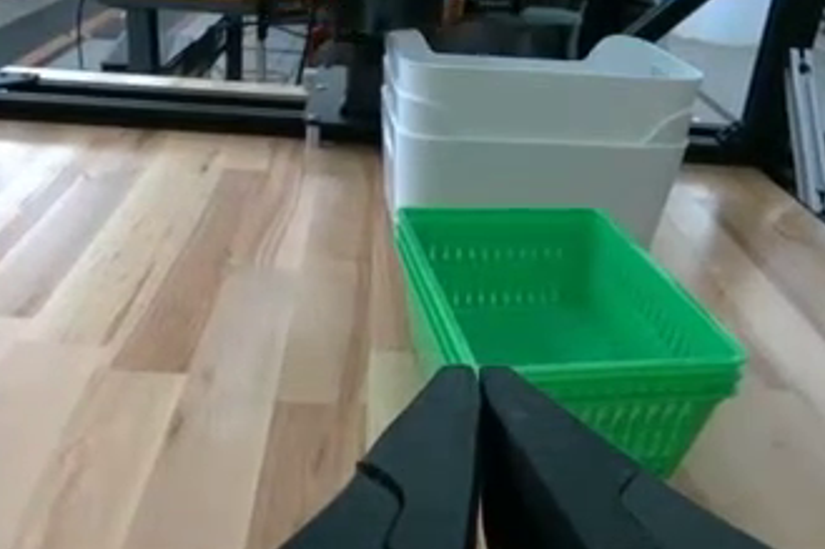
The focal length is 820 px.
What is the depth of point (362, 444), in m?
0.37
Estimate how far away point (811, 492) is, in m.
0.36
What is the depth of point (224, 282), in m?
0.50
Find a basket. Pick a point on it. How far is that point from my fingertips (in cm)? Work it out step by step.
Where the fingertips would meet: pixel (489, 407), depth: about 11.0 cm
Basket: pixel (545, 299), depth: about 46.4 cm
Ahead = object depth - fingertip depth = 46.4 - 11.0 = 35.4 cm
Right of the fingertips: about 6.5 cm
Down from the fingertips: about 0.1 cm
Distance = sqrt(ahead^2 + right^2 + down^2) = sqrt(35.4^2 + 6.5^2 + 0.1^2) = 36.0 cm
